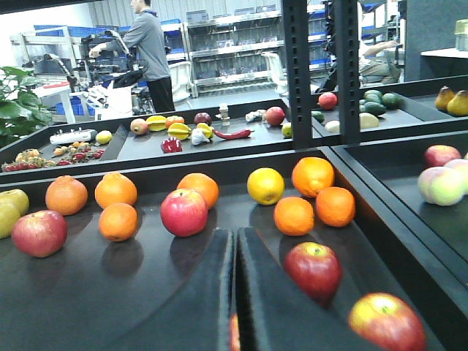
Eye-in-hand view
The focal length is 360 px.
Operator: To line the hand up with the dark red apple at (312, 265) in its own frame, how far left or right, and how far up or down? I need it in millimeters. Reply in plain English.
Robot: To line the gripper up with the dark red apple at (312, 265) in its own frame, it should move 107 mm right and 221 mm down.
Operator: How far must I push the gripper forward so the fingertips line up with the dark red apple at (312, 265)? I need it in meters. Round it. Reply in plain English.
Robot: The axial distance from the jaws to the dark red apple at (312, 265) is 0.29 m.
